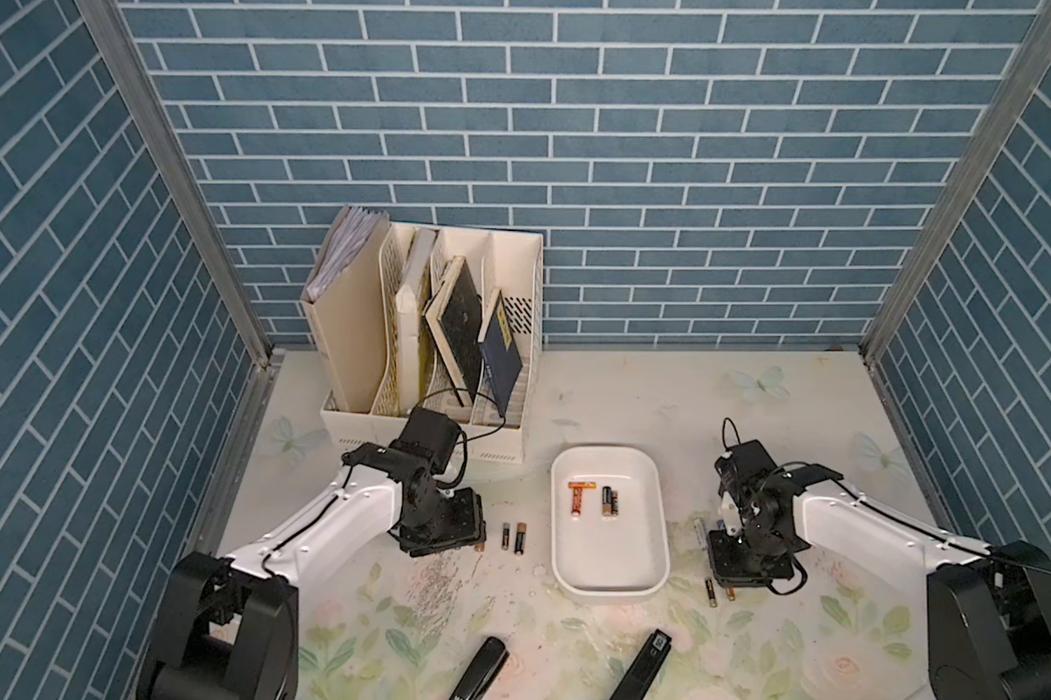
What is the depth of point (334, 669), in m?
0.858
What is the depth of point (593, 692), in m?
0.839
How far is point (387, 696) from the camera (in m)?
0.836
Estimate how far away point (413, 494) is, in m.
0.652
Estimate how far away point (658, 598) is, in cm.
91.9
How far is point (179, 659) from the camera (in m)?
0.453
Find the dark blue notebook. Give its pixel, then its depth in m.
(497, 356), 1.035 m
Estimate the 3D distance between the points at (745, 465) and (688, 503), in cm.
27.0
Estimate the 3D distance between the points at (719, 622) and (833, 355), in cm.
62.8
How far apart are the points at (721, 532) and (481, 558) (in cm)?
35.3
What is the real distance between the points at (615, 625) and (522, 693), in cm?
15.5
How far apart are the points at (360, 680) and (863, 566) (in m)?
0.632
